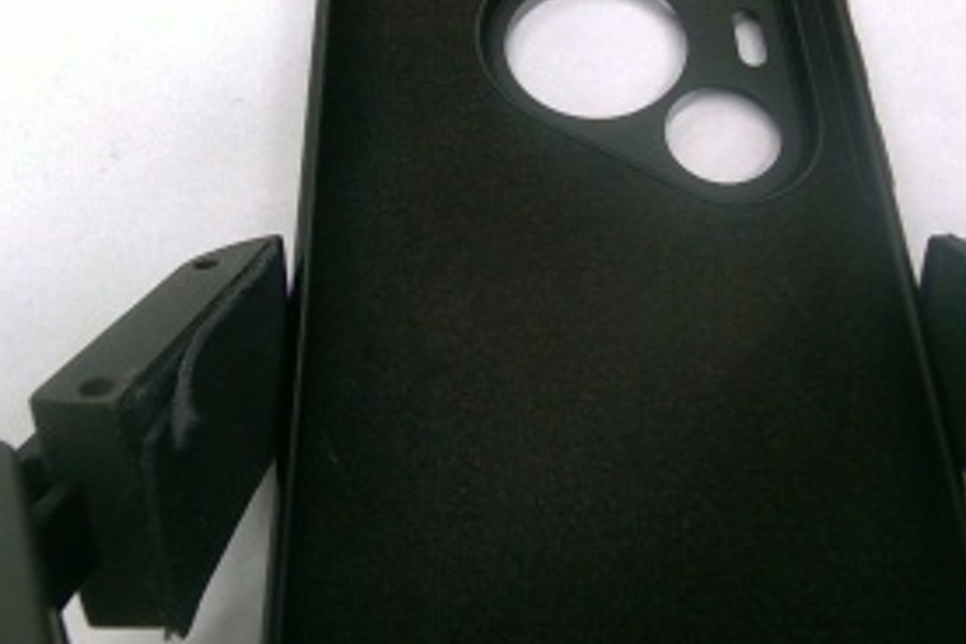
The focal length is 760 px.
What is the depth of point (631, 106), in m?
0.106
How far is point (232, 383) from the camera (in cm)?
7.5
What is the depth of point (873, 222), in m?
0.096
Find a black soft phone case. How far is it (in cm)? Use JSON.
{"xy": [621, 481], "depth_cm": 8.3}
